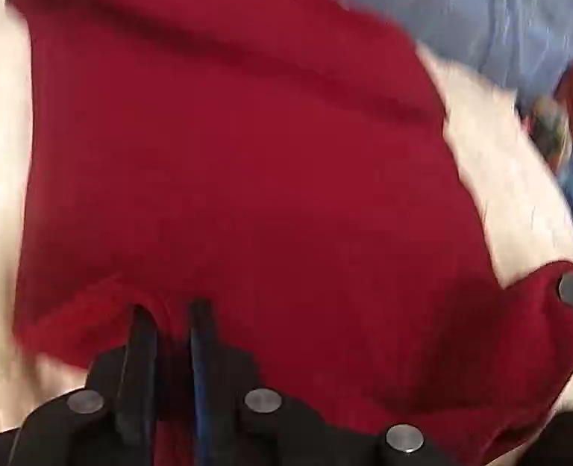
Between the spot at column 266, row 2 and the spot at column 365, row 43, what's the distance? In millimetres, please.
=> ~109mm.
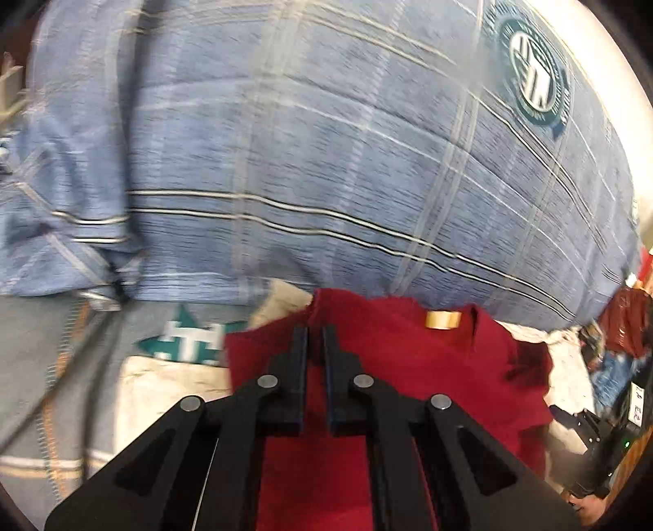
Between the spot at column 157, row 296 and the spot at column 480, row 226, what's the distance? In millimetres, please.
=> ~326mm.
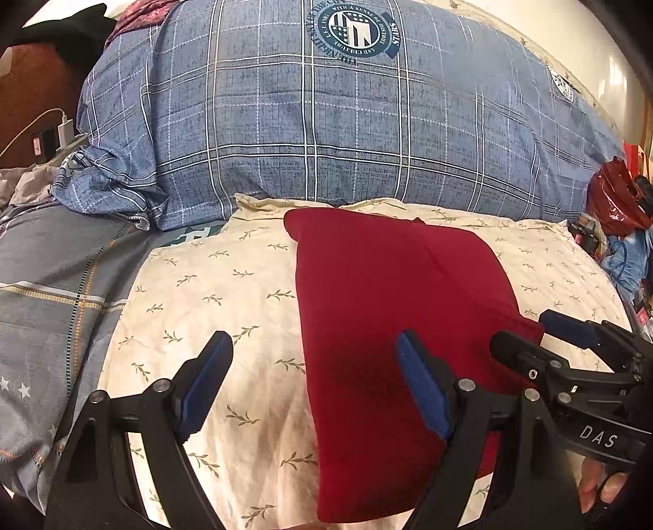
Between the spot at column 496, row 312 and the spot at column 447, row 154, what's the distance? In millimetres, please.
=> ~309mm.
